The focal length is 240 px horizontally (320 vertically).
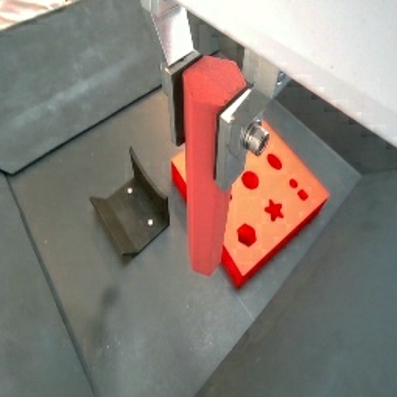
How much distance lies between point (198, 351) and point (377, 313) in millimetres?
256

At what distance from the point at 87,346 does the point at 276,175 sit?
417mm

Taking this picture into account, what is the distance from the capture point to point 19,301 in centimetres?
36.9

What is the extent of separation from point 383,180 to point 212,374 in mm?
463

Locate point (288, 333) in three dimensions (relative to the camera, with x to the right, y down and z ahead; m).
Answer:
(0.133, 0.150, 0.357)

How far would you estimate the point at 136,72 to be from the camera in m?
0.645

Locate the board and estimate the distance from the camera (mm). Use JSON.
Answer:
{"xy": [263, 231], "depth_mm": 442}

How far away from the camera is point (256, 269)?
1.444 feet

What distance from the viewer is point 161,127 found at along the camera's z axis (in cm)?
61.5

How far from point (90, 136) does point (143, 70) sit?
0.197 meters

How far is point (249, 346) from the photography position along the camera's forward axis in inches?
14.86

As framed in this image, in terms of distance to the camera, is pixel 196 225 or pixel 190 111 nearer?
pixel 190 111

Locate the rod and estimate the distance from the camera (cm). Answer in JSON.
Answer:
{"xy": [207, 168], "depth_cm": 14.5}

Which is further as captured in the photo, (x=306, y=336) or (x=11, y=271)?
(x=11, y=271)

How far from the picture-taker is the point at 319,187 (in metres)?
0.491

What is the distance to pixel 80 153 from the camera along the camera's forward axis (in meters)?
0.565

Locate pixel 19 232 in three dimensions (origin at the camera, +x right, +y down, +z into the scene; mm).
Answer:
(-337, 48, 447)

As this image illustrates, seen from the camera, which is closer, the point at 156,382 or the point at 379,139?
the point at 156,382

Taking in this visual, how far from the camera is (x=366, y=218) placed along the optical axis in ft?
1.490
